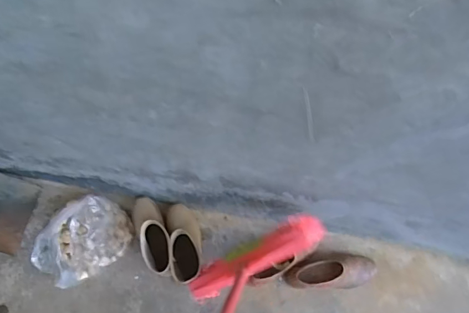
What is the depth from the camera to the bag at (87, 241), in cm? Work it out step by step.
Opposite edges: (117, 203), (47, 273)
Physical size parallel to the image plane: about 25.6 cm
Apparent size = sqrt((117 - 47)^2 + (273 - 203)^2) = 99 px
Focal length: about 440 px
Distance from the camera = focal length * physical size / apparent size = 440 * 25.6 / 99 = 113.8 cm
